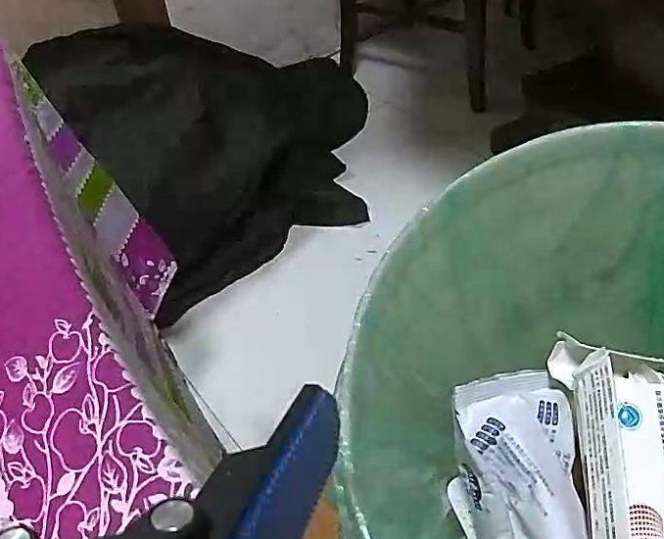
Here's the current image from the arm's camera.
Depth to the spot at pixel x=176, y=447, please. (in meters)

0.175 meters

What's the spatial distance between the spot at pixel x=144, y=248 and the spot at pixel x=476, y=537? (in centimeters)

66.4 centimeters

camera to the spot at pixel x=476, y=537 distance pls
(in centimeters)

21.7 centimeters

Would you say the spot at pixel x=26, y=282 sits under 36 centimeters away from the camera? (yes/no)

yes

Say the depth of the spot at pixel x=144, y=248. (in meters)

0.789 meters

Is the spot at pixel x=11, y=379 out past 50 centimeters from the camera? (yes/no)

no

